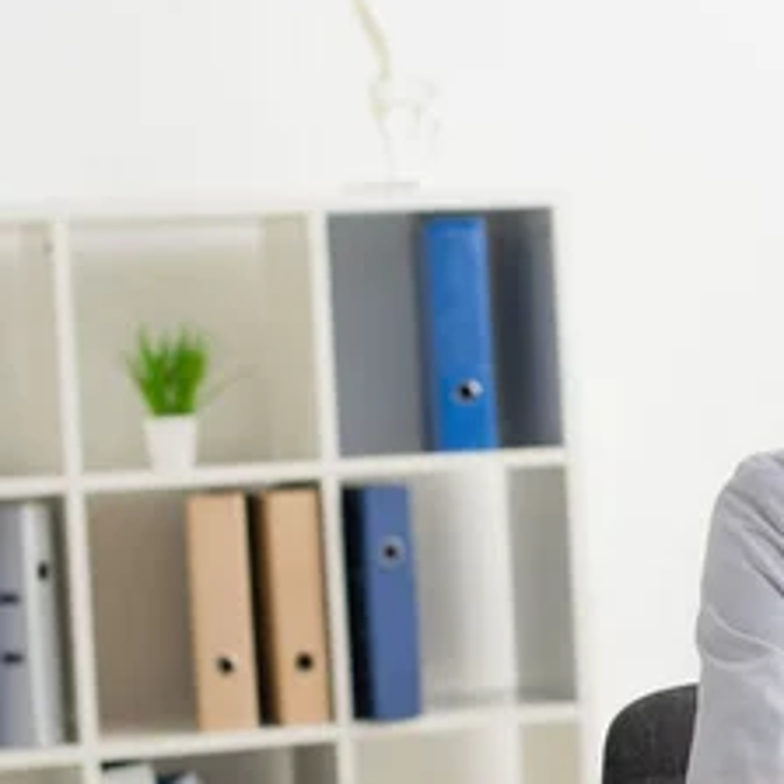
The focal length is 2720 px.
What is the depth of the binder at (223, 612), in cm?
318.0
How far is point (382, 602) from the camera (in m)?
3.20
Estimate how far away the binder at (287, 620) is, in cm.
317.8
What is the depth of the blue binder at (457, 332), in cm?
321.9
